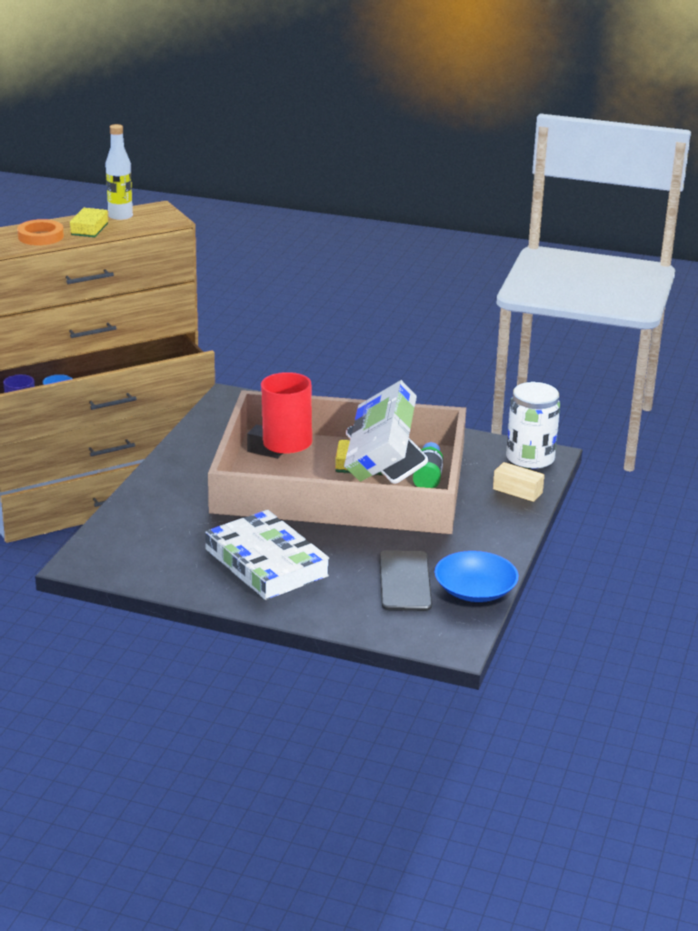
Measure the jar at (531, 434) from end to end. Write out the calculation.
True size: about 14.8 cm
Edges: (529, 468), (536, 383)
Apparent size = sqrt((536 - 529)^2 + (468 - 383)^2) = 85 px
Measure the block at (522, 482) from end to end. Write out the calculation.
True size: about 8.3 cm
Edges: (494, 474), (541, 488)
Apparent size = sqrt((541 - 494)^2 + (488 - 474)^2) = 49 px
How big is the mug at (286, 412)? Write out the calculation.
True size: about 13.8 cm
Edges: (285, 373), (288, 452)
Apparent size = sqrt((288 - 285)^2 + (452 - 373)^2) = 79 px
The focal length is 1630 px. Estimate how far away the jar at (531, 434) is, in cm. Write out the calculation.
Depth = focal length * true size / apparent size = 1630 * 14.8 / 85 = 283.8 cm
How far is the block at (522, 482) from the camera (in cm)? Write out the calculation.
Depth = focal length * true size / apparent size = 1630 * 8.3 / 49 = 276.1 cm
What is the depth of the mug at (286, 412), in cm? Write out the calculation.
Depth = focal length * true size / apparent size = 1630 * 13.8 / 79 = 284.7 cm
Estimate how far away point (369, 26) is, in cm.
579.2
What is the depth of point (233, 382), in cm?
493.7
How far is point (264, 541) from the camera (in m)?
2.543
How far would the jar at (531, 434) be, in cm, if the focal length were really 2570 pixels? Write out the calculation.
Depth = focal length * true size / apparent size = 2570 * 14.8 / 85 = 447.5 cm
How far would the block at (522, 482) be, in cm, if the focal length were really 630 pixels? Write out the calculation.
Depth = focal length * true size / apparent size = 630 * 8.3 / 49 = 106.7 cm
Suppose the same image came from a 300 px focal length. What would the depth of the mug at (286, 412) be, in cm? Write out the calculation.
Depth = focal length * true size / apparent size = 300 * 13.8 / 79 = 52.4 cm
